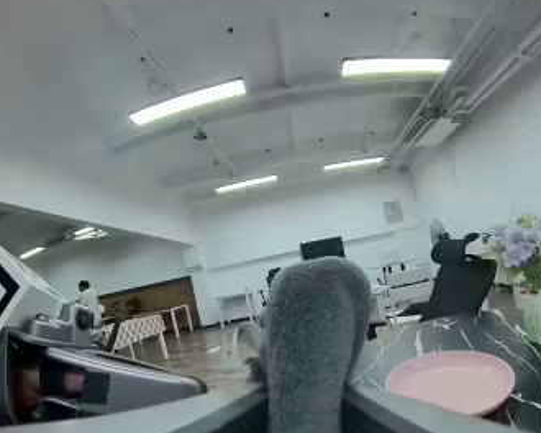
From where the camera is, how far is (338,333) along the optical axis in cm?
8.4

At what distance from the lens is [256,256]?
19.334 feet

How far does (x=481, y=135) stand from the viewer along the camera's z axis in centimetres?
307.8

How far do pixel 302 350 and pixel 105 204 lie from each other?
4.526m

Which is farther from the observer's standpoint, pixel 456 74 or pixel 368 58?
pixel 456 74

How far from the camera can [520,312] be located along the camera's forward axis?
1.714 ft

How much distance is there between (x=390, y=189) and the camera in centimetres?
567.0

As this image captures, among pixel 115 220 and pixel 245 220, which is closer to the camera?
pixel 115 220

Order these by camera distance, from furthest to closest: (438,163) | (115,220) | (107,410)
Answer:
(438,163) → (115,220) → (107,410)

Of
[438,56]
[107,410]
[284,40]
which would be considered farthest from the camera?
[284,40]

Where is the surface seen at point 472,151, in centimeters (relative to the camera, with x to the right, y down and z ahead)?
(330.7, -124.5, 333.8)

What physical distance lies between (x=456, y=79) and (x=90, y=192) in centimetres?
564.5

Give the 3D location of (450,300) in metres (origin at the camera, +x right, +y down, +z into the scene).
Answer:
(0.857, 0.382, 0.940)

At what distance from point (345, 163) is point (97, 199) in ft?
15.092

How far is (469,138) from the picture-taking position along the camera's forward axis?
3.370 metres

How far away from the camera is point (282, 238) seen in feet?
19.283

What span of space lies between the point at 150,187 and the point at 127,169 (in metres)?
0.679

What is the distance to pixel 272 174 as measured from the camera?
17.514ft

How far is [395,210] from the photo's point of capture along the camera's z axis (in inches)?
217.50

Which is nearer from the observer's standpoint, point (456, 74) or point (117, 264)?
point (456, 74)

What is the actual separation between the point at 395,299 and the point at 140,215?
4516 millimetres

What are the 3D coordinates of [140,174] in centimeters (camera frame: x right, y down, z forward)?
(-251.6, -85.4, 469.9)

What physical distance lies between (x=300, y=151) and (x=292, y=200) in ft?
4.193
